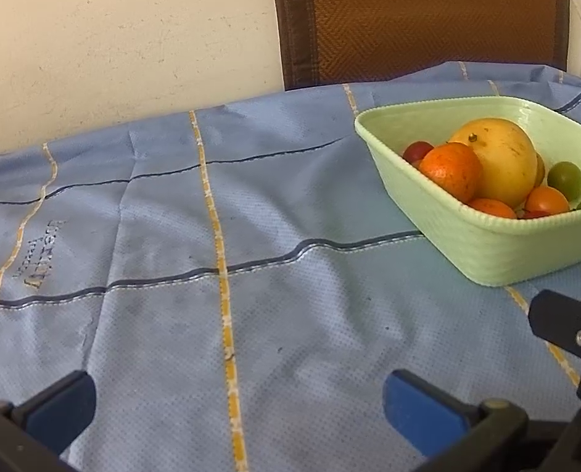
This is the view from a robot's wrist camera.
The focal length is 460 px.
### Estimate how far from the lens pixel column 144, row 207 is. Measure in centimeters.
33.0 cm.

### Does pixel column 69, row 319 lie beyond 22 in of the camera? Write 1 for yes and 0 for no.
0

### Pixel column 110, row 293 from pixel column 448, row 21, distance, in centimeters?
43.9 cm.

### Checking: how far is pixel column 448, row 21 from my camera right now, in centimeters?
45.0 cm.

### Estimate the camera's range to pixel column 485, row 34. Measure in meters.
0.466 m.

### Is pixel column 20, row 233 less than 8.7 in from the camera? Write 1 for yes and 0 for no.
0

